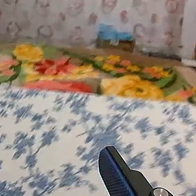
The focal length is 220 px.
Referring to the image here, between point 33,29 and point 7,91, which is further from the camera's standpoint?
point 33,29

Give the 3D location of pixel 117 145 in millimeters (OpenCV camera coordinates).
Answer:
(34, 76, 366)

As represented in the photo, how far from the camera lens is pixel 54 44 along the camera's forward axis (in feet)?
6.777

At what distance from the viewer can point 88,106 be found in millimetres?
446

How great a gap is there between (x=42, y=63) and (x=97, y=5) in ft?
3.104

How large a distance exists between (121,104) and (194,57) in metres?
1.945

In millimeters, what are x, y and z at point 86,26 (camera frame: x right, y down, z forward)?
(-87, -640, 1982)

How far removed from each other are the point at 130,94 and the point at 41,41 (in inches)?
51.30

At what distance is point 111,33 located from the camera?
1926 mm

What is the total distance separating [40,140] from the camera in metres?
0.353

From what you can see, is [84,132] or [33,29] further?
[33,29]

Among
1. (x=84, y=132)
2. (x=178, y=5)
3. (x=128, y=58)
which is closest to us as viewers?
(x=84, y=132)

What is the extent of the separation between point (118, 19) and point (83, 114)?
170.1cm

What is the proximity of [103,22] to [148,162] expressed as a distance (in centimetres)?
179.4

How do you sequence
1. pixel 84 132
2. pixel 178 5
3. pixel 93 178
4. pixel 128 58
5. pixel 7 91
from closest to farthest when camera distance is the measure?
pixel 93 178, pixel 84 132, pixel 7 91, pixel 128 58, pixel 178 5

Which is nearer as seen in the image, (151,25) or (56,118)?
(56,118)

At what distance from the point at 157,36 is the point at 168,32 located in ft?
0.367

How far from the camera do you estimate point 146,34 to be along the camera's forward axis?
1993 mm

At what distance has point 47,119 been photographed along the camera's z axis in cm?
40.0

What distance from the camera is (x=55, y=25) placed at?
6.462 ft

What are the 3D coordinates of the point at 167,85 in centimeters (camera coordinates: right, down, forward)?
(37.8, -6.3, 116.8)

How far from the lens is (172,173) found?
1.072ft

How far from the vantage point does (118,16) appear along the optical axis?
1934 millimetres
